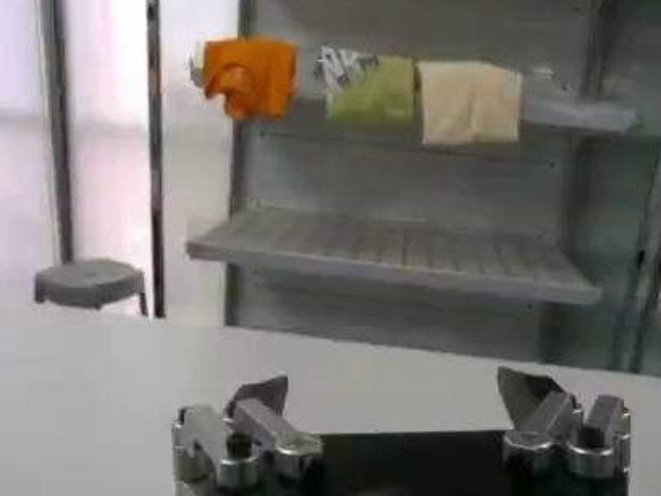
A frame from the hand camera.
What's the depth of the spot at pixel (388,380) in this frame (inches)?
21.3 in
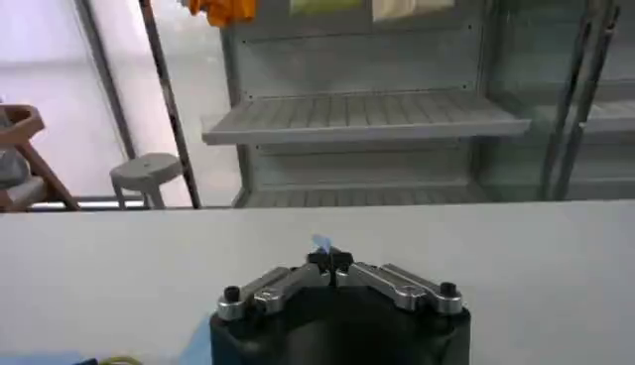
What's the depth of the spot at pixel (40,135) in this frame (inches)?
68.3 in
